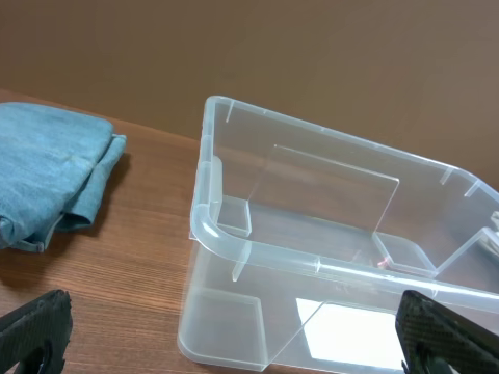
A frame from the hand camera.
which direction in depth does the blue garment located at 8,170 travel to get to the container located at 338,222: farther from the camera or closer to it?
Answer: farther
The blue garment located at 8,170 stays where it is. Does the container located at 338,222 need to be moved left or right to reach it?
Answer: left
